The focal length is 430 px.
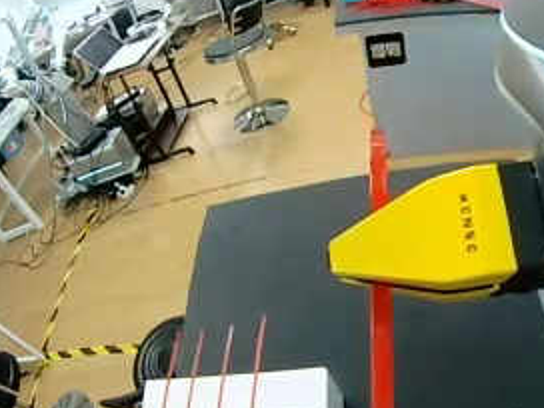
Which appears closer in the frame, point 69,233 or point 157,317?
point 157,317

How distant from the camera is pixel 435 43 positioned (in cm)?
158.2

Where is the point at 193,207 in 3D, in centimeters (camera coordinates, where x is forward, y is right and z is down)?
(233.7, -44.0, 0.4)

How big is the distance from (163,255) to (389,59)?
4.659 feet

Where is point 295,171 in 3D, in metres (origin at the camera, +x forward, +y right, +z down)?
(2.268, 0.118, -0.176)

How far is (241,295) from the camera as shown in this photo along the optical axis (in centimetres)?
76.9

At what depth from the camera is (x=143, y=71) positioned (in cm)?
420.7

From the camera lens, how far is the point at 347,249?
0.357ft

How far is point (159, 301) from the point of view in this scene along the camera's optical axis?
6.361 feet

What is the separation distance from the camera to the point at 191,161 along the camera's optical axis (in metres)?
2.689

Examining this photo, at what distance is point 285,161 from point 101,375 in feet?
4.751

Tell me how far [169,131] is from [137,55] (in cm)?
83.1

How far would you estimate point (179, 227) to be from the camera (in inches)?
88.93

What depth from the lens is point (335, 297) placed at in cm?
69.9

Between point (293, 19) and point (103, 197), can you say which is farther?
point (293, 19)

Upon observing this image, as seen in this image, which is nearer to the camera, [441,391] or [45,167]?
[441,391]

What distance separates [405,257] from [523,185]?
33 millimetres
